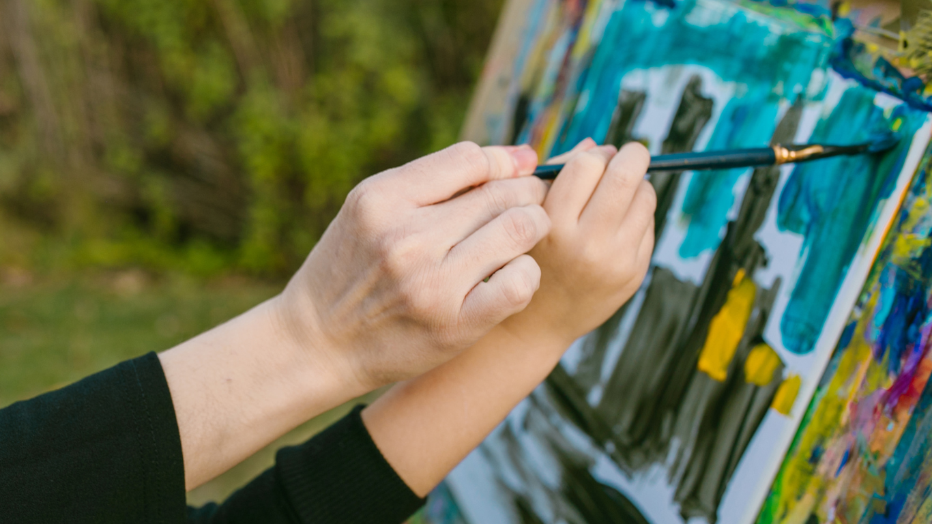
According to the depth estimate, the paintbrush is 33.2 centimeters from the camera.
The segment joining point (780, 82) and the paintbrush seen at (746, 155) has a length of 8.0 centimeters.
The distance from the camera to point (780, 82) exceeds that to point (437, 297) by 8.0 centimeters.
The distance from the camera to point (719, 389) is 37.9 centimeters.
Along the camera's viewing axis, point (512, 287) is 30.3 centimeters out.
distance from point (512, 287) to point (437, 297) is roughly 3.2 centimeters
